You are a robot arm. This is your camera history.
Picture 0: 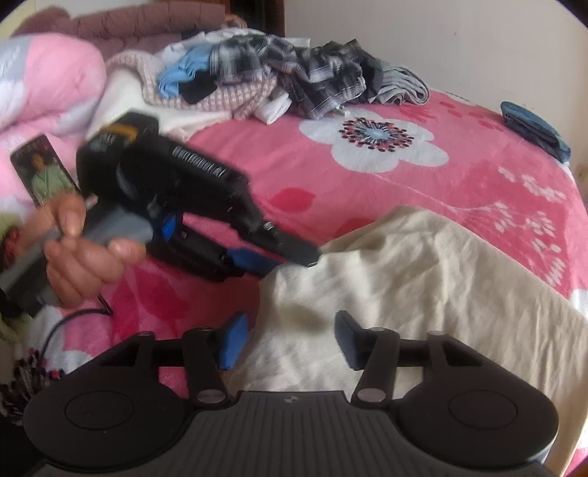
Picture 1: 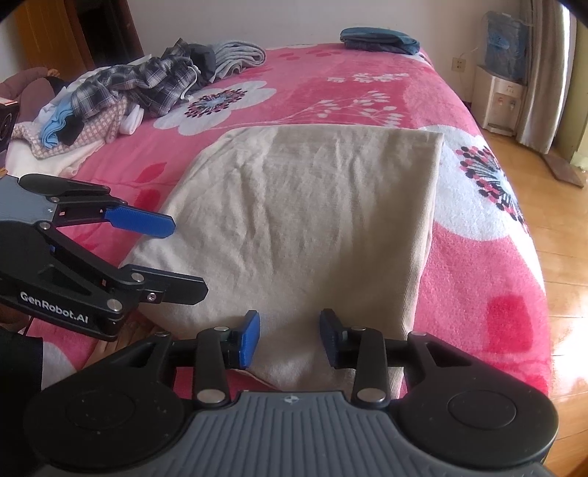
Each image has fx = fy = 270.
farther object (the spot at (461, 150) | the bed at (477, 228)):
spot at (461, 150)
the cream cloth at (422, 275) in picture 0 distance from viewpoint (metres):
0.179
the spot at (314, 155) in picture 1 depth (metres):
0.230
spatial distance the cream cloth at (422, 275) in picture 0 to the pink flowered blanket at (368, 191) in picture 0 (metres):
0.161
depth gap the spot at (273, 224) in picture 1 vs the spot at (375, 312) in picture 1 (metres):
0.053
